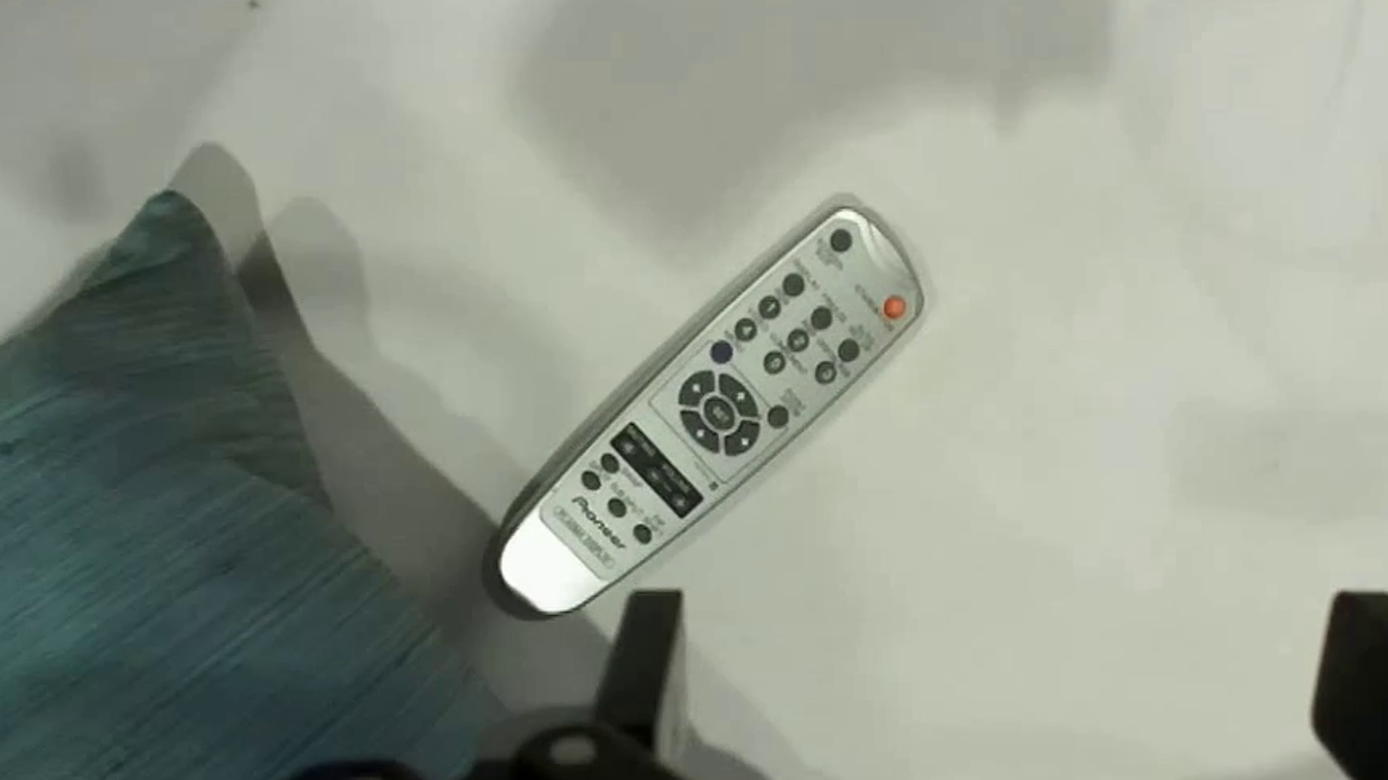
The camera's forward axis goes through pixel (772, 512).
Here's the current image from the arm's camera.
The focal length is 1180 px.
Q: Could you estimate the x, y, z coordinates of the slim silver-grey remote control relative to the camera? I'd like them in centimetres, and the axes are x right, y down, z forward.
A: (-1.3, -3.8, 37.4)
